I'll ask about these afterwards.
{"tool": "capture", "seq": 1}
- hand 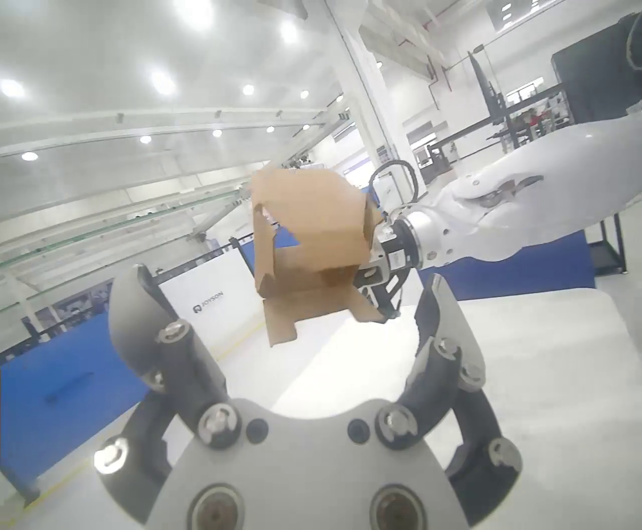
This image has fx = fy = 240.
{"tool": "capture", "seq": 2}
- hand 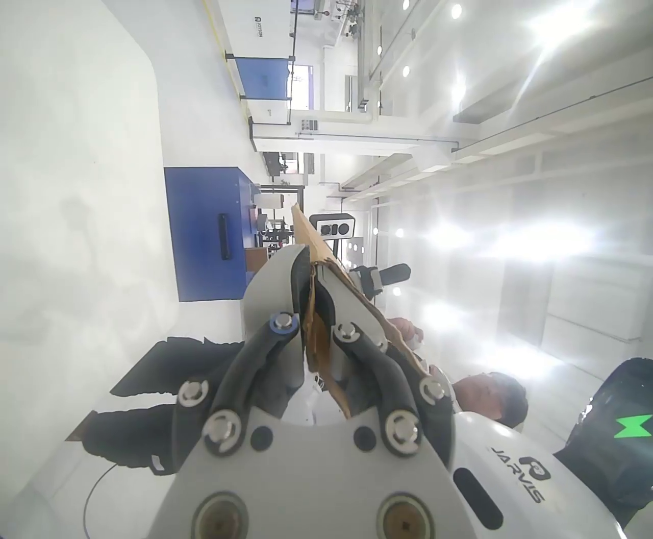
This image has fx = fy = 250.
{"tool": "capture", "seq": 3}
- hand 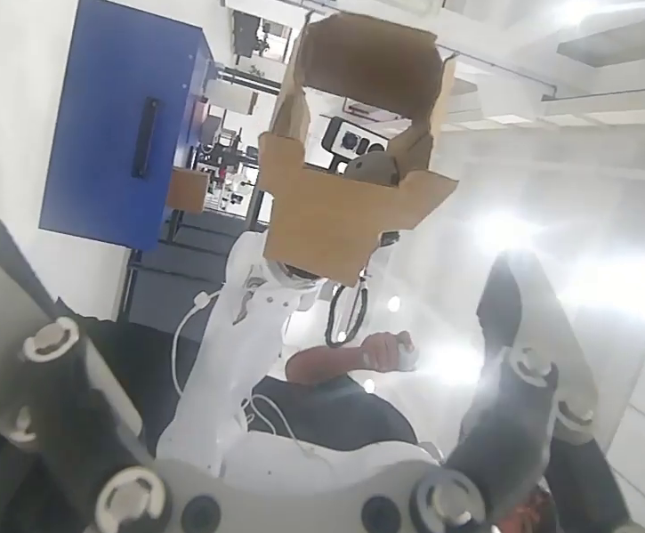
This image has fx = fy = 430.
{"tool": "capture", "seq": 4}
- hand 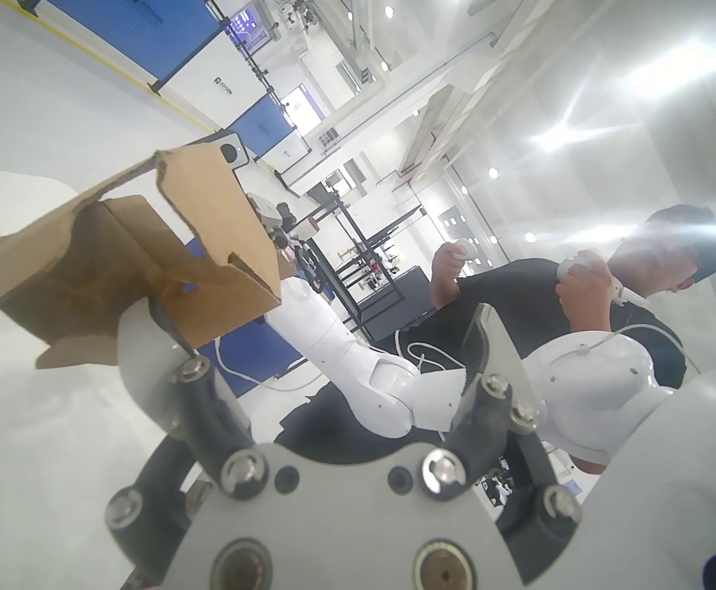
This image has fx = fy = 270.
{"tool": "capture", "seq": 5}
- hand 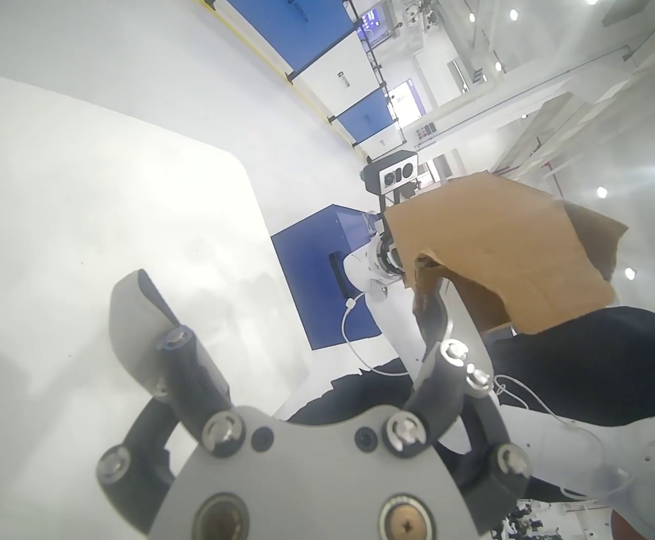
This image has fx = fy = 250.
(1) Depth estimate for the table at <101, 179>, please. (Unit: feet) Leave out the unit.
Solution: 1.1
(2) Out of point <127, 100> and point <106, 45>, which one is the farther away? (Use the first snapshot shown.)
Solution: point <127, 100>
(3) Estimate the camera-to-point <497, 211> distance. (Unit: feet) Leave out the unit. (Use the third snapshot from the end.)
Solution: 23.9
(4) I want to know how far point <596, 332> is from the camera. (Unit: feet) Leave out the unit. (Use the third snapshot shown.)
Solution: 20.9
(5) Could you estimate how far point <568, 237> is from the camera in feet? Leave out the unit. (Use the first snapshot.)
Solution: 1.6
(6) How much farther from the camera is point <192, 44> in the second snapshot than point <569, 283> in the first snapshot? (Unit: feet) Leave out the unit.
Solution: 6.2
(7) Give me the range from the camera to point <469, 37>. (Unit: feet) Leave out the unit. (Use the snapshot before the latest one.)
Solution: 16.7
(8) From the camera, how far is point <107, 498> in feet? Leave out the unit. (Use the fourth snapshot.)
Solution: 1.0
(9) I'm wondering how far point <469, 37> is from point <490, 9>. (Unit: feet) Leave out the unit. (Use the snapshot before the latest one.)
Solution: 1.9
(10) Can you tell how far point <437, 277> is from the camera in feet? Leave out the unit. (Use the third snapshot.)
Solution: 25.7
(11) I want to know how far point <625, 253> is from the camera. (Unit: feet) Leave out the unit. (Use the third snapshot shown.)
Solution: 20.1
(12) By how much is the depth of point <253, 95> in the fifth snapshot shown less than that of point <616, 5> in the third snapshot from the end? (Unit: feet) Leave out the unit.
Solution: 9.3
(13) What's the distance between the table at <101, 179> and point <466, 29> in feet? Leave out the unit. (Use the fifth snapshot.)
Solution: 24.2
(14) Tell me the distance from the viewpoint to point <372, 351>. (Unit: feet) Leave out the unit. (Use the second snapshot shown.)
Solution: 0.3
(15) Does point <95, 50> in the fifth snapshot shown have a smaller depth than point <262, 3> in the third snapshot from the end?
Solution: yes
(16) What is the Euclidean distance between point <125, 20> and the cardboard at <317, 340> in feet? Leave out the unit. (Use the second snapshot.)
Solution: 7.6
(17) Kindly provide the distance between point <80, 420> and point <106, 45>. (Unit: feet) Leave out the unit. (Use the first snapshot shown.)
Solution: 16.3
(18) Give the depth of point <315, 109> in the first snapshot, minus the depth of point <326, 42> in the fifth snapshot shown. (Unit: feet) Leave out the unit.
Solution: 11.2
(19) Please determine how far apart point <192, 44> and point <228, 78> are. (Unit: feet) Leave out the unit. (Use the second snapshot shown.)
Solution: 6.0
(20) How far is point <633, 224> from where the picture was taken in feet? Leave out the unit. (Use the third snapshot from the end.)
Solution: 19.9
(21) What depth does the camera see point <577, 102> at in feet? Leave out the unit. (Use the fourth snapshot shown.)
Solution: 15.2
